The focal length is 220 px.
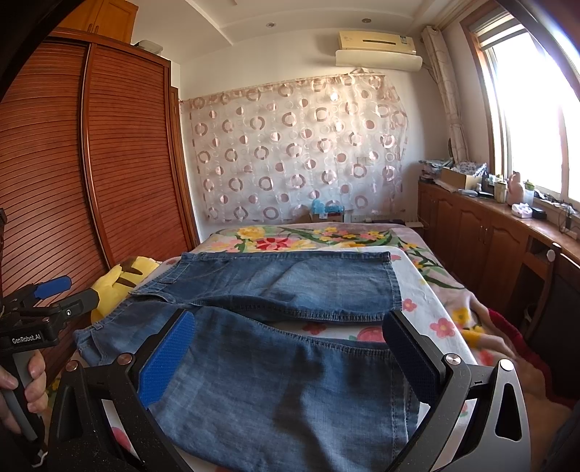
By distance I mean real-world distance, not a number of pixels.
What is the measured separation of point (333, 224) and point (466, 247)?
3.195 ft

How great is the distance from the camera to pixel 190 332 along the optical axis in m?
0.11

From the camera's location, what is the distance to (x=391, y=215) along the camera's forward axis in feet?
6.60

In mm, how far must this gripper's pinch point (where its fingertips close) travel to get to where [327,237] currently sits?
1119

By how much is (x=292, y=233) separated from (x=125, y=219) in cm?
94.9

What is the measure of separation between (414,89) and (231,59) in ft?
6.23

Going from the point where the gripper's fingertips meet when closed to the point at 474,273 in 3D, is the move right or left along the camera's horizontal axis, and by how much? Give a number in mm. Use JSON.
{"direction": "right", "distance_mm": 1211}

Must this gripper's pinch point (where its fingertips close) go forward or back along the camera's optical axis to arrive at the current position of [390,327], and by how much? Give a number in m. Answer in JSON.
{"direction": "back", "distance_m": 0.026}

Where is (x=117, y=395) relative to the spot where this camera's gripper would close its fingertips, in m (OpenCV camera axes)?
(-0.054, 0.009, -0.085)

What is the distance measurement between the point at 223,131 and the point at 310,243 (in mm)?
1639

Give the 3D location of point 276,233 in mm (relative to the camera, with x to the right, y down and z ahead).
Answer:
(-62, -102, 1362)

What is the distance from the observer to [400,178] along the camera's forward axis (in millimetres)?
1873

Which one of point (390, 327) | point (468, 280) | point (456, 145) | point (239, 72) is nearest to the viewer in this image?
point (390, 327)

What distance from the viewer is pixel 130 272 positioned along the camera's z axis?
67.5 centimetres

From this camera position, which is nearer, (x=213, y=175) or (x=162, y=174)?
(x=162, y=174)

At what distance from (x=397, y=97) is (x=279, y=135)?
1246 millimetres

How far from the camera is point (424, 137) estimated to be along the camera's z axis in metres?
1.71

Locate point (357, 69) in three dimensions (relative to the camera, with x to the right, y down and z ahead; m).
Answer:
(0.675, -1.733, 1.579)

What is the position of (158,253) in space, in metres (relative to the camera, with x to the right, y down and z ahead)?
(-0.754, 0.020, 1.179)

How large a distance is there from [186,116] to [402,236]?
7.779ft

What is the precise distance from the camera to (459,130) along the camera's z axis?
4.334 feet

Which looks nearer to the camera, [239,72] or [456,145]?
[456,145]

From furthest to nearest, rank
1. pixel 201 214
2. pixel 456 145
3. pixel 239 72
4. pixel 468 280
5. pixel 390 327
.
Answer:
pixel 201 214
pixel 239 72
pixel 456 145
pixel 468 280
pixel 390 327

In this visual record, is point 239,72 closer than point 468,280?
No

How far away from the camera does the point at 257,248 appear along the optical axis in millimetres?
1137

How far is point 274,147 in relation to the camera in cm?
200.6

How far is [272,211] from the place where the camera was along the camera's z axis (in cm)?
223.1
